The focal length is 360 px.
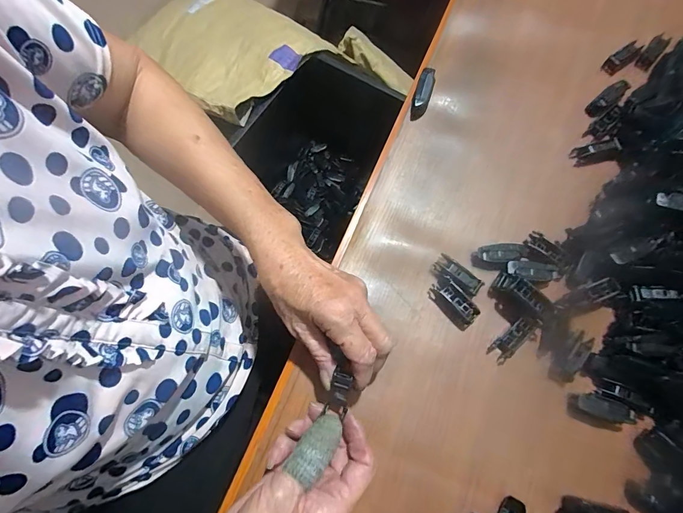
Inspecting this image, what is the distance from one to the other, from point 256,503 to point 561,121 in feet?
1.577

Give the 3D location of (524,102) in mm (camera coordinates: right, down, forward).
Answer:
(217, -183, 432)

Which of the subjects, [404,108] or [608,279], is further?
[404,108]

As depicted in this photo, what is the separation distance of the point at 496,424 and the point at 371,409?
0.113m

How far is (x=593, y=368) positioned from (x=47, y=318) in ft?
1.385

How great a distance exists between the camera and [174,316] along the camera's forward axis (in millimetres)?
315

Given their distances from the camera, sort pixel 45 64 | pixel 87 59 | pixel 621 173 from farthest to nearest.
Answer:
pixel 621 173 > pixel 87 59 > pixel 45 64

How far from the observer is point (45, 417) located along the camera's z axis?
232 mm

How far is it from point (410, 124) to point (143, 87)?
0.269 meters

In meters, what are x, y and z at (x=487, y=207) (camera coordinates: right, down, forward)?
(0.154, -0.052, 0.383)

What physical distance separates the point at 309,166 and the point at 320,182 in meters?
0.055

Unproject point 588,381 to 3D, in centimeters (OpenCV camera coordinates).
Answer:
(22.4, 11.3, 32.9)

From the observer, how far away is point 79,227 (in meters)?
0.236

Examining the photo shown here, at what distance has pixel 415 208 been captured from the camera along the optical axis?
38.2 cm

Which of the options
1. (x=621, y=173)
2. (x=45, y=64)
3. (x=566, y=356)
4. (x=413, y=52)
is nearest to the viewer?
(x=45, y=64)

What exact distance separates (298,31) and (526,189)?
754mm

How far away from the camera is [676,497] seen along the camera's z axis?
0.291m

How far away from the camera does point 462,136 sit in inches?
16.23

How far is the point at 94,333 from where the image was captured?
0.256m

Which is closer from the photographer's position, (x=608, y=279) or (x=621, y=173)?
(x=608, y=279)

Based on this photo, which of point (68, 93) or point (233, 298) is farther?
point (233, 298)

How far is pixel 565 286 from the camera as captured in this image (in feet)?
1.169

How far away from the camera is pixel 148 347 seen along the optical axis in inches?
11.48
